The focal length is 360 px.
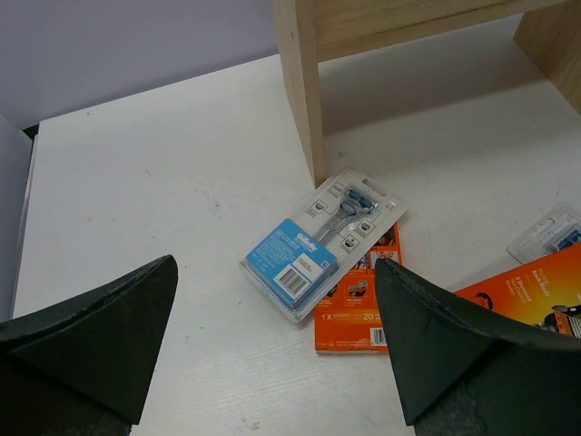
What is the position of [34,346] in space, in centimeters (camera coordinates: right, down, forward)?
(-4.8, 2.4, 6.7)

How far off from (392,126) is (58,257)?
0.51m

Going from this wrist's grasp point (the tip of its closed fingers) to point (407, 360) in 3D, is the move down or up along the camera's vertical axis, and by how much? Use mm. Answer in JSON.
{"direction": "down", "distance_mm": 25}

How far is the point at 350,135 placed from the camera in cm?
52.4

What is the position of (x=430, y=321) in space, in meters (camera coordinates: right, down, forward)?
(0.036, 0.025, 0.091)

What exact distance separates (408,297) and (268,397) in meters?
0.31

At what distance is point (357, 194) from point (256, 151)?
178 millimetres

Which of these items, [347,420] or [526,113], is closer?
[347,420]

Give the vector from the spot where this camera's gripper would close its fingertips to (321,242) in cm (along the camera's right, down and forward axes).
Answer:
(4.3, 0.7, 26.1)

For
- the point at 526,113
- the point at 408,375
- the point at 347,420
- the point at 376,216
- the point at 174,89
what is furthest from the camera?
the point at 174,89

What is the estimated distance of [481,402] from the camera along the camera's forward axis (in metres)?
0.07

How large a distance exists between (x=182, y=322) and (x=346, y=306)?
19.4cm

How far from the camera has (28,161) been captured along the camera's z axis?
2.060 feet

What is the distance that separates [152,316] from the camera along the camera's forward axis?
123 mm

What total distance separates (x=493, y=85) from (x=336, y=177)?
29.7cm

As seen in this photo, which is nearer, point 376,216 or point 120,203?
point 376,216

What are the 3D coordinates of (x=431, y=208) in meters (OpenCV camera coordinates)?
(0.181, -0.017, 0.450)

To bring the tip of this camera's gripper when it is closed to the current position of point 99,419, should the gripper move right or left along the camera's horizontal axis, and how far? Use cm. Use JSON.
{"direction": "left", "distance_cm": 4.3}

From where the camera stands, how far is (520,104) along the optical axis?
0.51 m

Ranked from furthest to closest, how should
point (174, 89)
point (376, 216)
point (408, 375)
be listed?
point (174, 89), point (376, 216), point (408, 375)

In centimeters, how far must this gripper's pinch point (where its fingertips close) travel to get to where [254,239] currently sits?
31.6

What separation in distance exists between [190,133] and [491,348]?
0.57 metres

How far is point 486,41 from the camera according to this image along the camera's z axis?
0.58 meters

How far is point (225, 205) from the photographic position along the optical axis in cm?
49.4

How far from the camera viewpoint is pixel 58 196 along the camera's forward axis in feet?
1.78

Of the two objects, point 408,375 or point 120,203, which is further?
point 120,203

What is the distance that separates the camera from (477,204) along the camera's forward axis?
1.459ft
